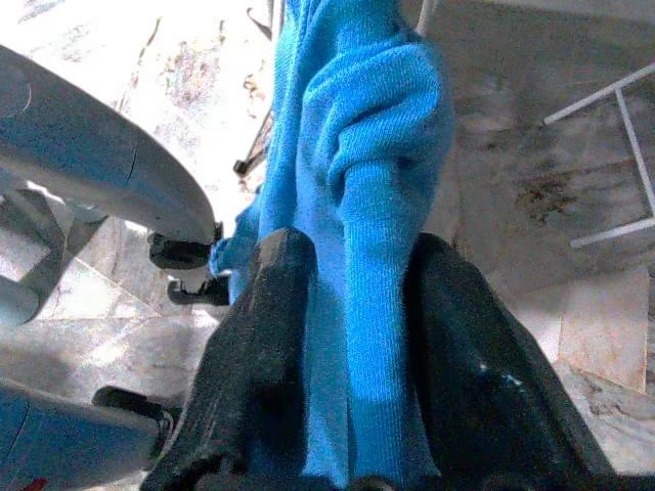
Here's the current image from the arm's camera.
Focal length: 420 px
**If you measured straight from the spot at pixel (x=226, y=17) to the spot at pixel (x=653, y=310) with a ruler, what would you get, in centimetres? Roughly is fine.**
138

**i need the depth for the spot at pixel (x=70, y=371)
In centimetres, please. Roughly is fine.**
78

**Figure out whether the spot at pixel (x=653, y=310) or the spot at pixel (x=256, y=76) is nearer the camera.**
spot at pixel (x=653, y=310)

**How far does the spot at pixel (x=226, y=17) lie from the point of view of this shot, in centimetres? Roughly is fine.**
123

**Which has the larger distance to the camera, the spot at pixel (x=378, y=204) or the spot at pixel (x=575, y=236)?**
spot at pixel (x=575, y=236)

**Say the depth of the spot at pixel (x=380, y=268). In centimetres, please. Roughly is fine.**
7

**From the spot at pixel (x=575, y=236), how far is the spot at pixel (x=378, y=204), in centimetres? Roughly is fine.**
112

